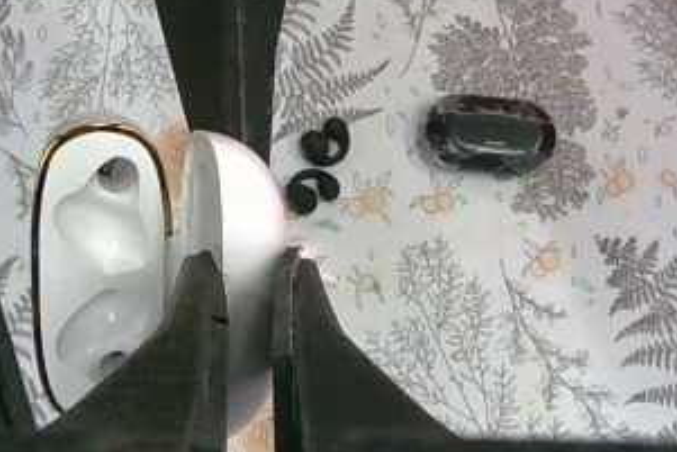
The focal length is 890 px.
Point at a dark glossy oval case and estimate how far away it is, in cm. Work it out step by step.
Pixel: (491, 133)
Edges: (424, 124), (554, 145)
Span in the image = √((554 − 424)² + (145 − 124)²) = 132 px
Actual span ≈ 6.7 cm
Depth = focal length × actual span ÷ span in the image = 890 × 6.7 ÷ 132 = 45.2 cm
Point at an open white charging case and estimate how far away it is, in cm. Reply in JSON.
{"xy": [97, 286], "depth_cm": 14.9}
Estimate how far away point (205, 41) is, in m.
0.172
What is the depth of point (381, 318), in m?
0.445
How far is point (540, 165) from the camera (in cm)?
44.8
